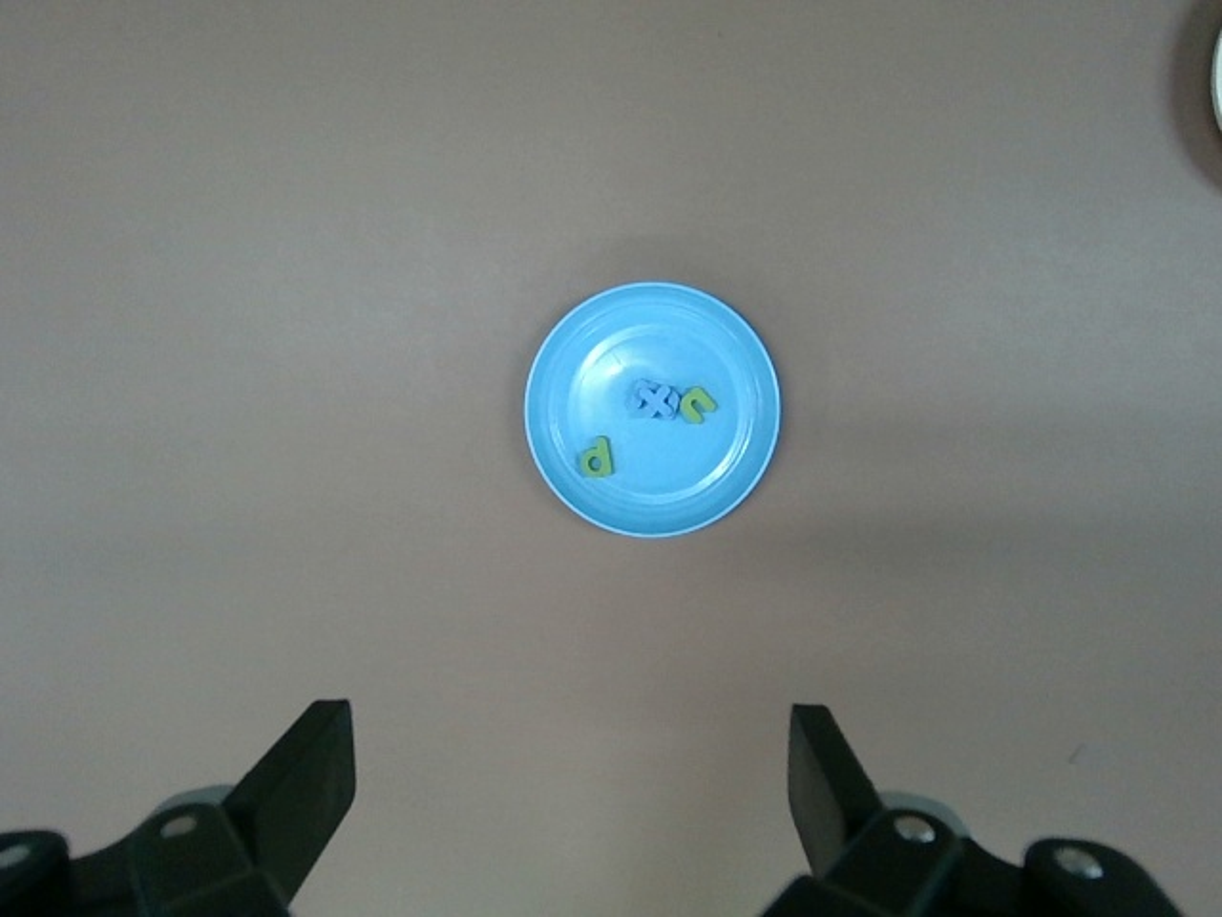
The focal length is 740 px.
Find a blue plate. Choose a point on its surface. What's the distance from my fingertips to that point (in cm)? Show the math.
Where the fingertips would meet: pixel (570, 746), depth ~ 16.4 cm
Blue plate: pixel (652, 386), depth ~ 59.4 cm
Ahead = object depth - fingertip depth = 59.4 - 16.4 = 43.0 cm
Right of the fingertips ~ 3.8 cm
Down from the fingertips ~ -12.6 cm
Total distance = sqrt(ahead**2 + right**2 + down**2) = sqrt(43.0**2 + 3.8**2 + (-12.6)**2) = 45.0 cm
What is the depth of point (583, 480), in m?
0.603
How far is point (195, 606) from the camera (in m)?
0.647
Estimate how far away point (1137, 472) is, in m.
0.585
